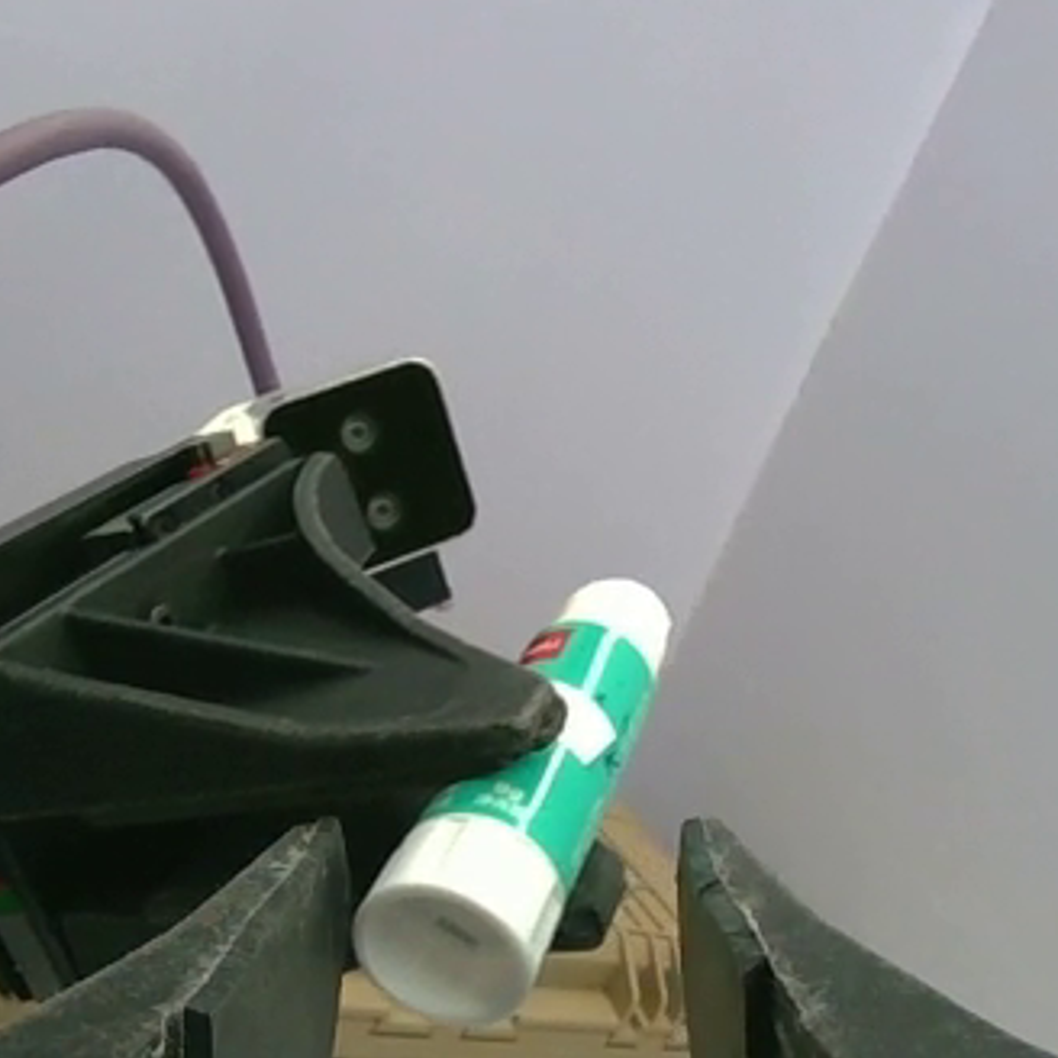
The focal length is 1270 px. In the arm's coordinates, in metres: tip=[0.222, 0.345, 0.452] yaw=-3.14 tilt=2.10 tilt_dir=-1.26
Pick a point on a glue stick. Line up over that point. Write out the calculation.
Glue stick: at (456, 927)
Going straight down, the gripper lands at: (512, 852)
Error right in the image ≈ -0.004 m
Error up in the image ≈ -0.022 m
Image right, in the arm's axes = (cos(yaw), sin(yaw)) = (cos(-3.14), sin(-3.14)) = (-1.000, -0.002)
Image up, in the arm's axes = (-sin(yaw), cos(yaw)) = (0.002, -1.000)
Move = error right × image right + error up × image up = -0.004 × (-1.000, -0.002) + (-0.022) × (0.002, -1.000) = (0.004, 0.022) m
Goal = tip + move = (0.222, 0.345) + (0.004, 0.022) = (0.226, 0.367) m
Length of the move = √(0.004² + 0.022²) = 0.022 m
Lined up already (within 0.02 m)? 0.022 ≥ 0.02, so no
